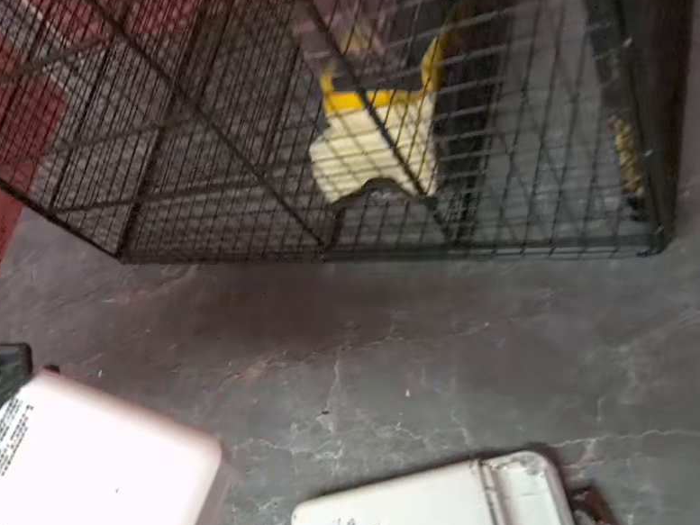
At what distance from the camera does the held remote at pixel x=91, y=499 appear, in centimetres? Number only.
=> 17.4
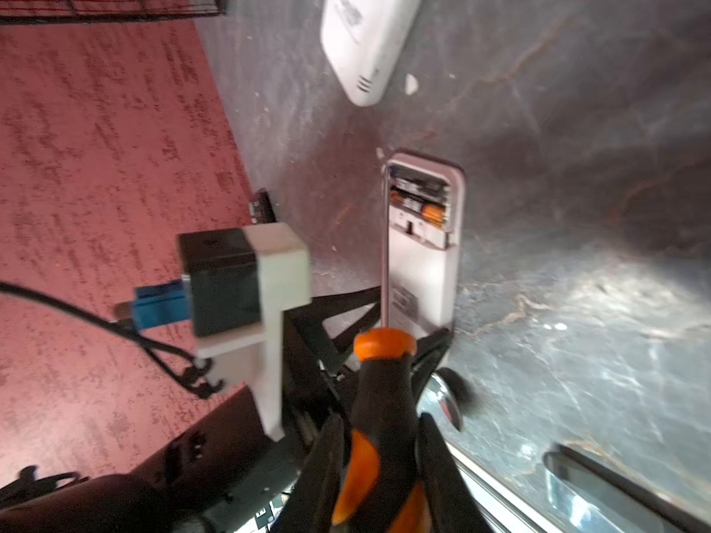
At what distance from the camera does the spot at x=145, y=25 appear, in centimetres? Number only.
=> 56.9
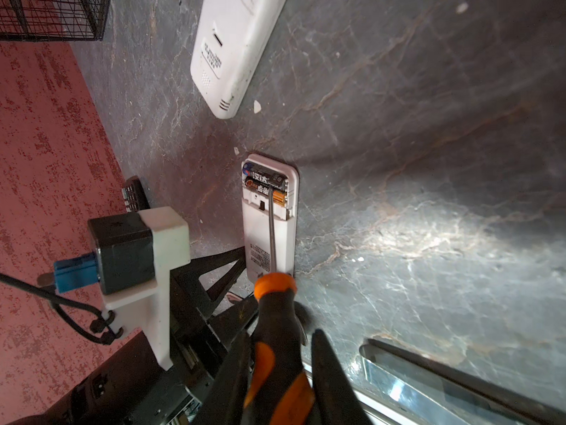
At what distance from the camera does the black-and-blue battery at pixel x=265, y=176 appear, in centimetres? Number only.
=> 18.4
